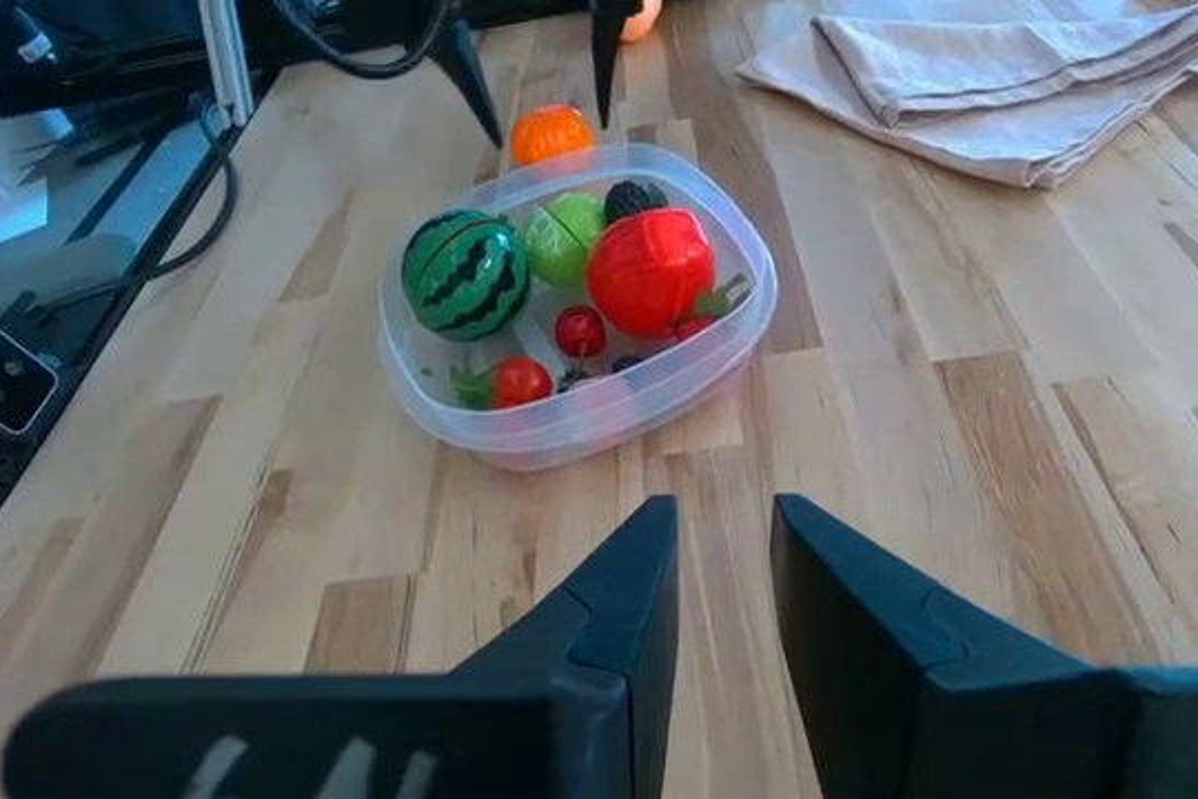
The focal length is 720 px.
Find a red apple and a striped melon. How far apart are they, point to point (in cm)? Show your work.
Red apple: pixel (653, 267), depth ≈ 30.0 cm
Striped melon: pixel (464, 271), depth ≈ 30.4 cm
Offset across the image ≈ 8.0 cm
Depth offset = 30.4 − 30.0 = 0.4 cm
Total distance = √(offset across the image² + depth offset²) = √(8.0² + 0.4²) = 8.0 cm
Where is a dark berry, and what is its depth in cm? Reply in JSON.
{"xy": [635, 200], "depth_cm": 33.0}
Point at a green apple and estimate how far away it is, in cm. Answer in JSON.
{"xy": [569, 227], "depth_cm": 33.1}
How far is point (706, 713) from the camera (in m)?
0.230
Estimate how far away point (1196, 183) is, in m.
0.366
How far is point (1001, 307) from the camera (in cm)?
32.8
